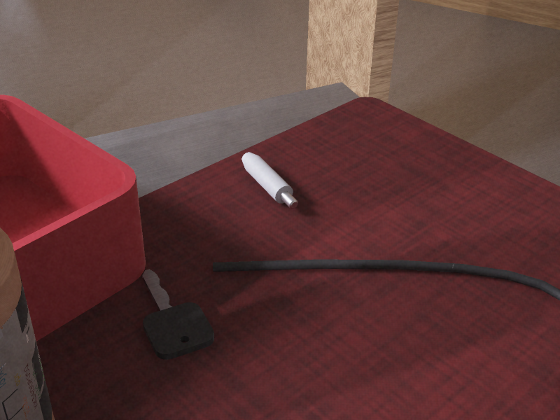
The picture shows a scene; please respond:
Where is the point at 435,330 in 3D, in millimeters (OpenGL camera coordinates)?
(69, -54, -350)

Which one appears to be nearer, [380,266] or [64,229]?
[64,229]

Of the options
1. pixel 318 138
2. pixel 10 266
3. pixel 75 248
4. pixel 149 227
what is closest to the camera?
pixel 10 266

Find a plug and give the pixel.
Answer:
(269,180)

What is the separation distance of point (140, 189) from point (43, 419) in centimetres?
18.1

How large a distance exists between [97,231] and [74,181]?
0.066 metres

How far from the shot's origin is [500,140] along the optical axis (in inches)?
84.85

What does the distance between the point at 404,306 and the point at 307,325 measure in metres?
0.047

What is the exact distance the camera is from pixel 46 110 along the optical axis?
2.247m

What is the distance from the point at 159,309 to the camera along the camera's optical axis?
35.5 centimetres

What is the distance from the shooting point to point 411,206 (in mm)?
425

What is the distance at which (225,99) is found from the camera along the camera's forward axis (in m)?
2.321

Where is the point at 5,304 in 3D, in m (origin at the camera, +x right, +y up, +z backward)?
(-0.083, -0.029, -0.238)

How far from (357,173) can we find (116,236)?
0.518 feet

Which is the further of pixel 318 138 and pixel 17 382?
pixel 318 138

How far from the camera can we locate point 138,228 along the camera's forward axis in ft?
1.190

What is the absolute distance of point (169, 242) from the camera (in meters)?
0.397

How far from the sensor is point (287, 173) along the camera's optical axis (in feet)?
1.472
